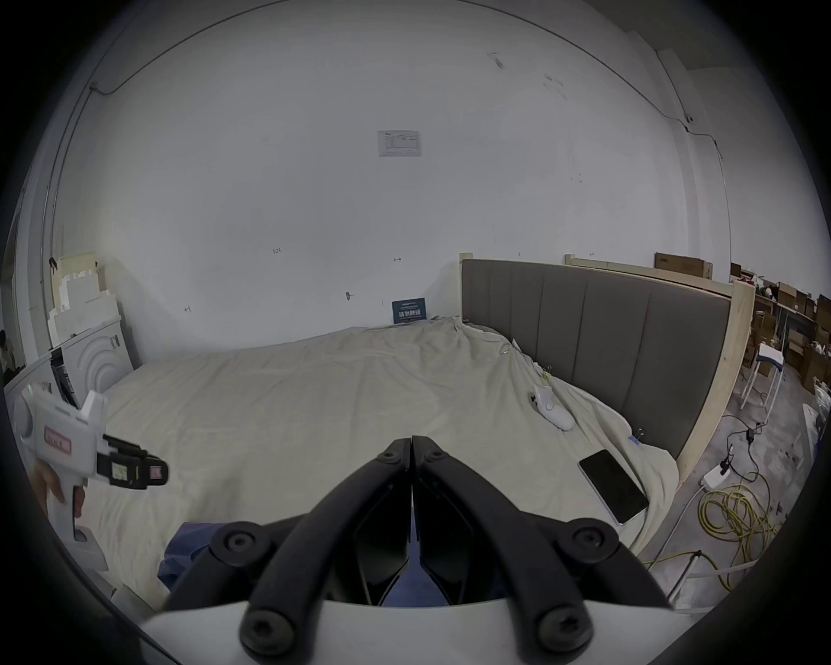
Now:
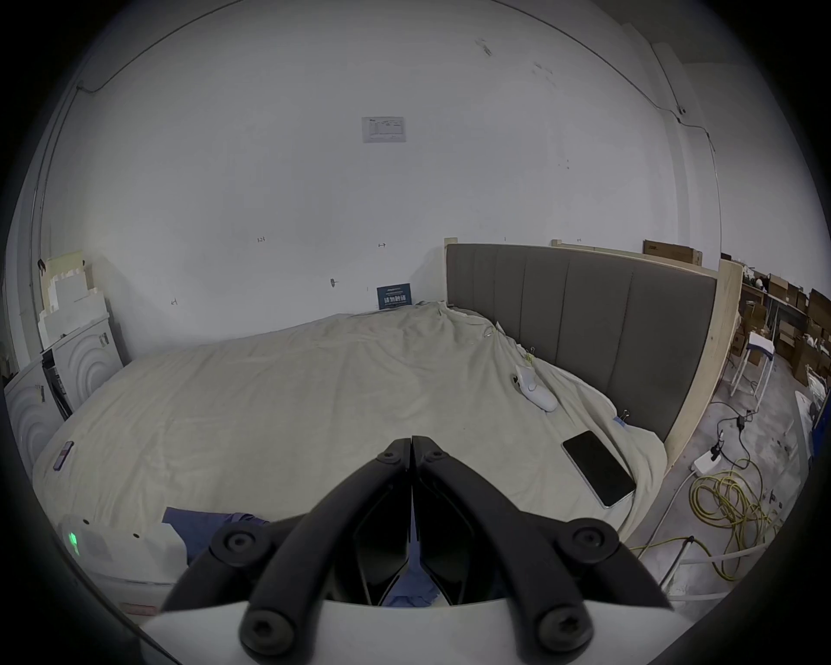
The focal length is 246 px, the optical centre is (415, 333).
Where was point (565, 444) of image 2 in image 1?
[581, 463]
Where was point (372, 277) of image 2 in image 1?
[386, 291]
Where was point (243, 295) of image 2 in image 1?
[258, 305]
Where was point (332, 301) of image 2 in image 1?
[347, 314]
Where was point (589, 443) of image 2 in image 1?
[604, 462]
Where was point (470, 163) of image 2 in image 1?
[485, 178]
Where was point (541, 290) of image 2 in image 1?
[559, 309]
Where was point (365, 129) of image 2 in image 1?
[381, 143]
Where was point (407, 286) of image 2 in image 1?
[421, 300]
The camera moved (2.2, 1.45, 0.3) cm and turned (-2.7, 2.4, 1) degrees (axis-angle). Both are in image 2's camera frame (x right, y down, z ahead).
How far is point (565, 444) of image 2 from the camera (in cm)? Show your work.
Match in image 1: (581, 463)
Lens distortion: too large to triangulate
Depth ≈ 35.0 cm
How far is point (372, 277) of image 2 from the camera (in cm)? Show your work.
Match in image 1: (386, 291)
Lens distortion: small
Without the rotation = (386, 291) rotated by (2.7, -2.4, -1) degrees = (374, 279)
Parallax in x = 374 − 372 = 2 px, too small to triangulate
Depth ≈ 122.1 cm
